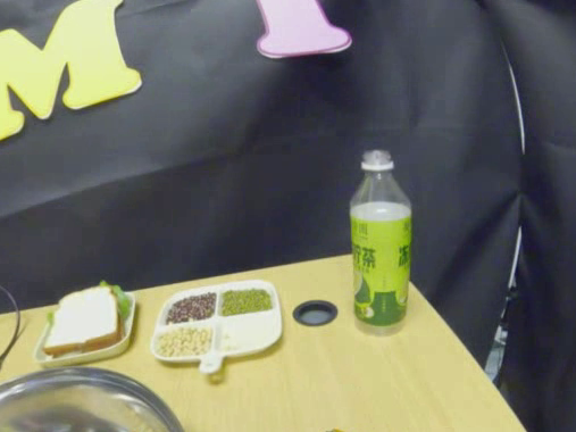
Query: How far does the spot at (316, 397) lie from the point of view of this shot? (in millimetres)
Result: about 301 millimeters
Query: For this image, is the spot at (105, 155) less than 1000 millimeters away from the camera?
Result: yep
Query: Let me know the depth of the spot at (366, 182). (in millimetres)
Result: about 352 millimeters
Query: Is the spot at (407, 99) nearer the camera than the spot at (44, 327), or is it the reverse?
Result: the spot at (44, 327)
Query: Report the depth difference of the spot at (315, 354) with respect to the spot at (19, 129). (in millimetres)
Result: about -208 millimeters
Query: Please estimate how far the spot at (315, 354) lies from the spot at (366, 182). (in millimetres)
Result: about 208 millimeters
